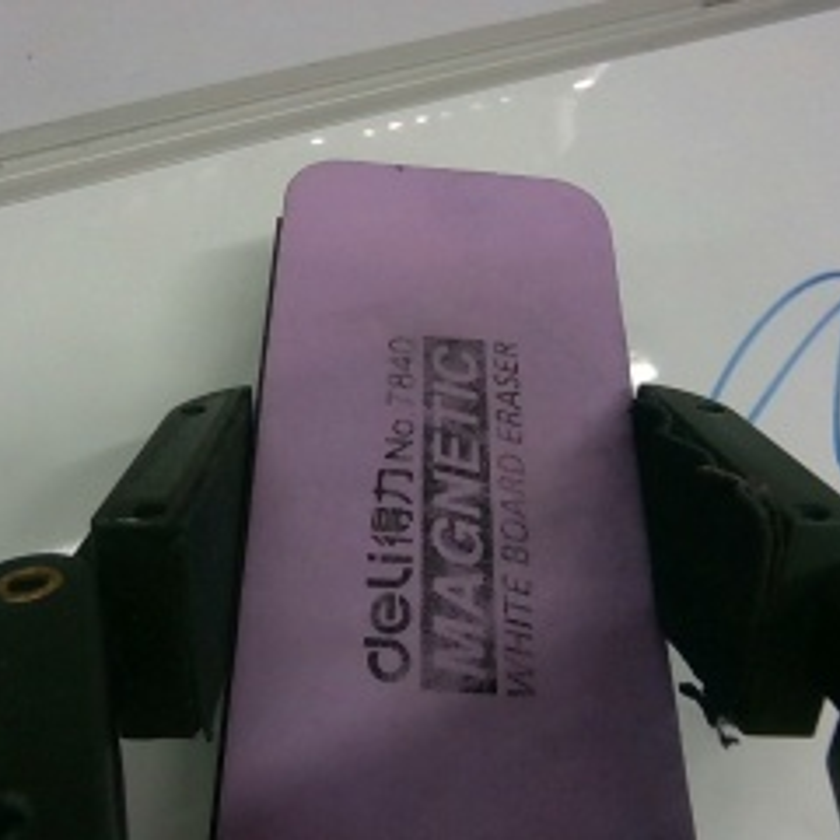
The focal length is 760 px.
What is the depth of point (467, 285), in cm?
9.8
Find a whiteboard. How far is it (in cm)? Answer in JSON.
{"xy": [43, 316], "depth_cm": 13.4}
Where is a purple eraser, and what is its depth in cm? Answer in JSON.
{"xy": [449, 712], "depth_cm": 7.5}
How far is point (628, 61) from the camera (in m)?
0.176
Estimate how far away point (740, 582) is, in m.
0.069
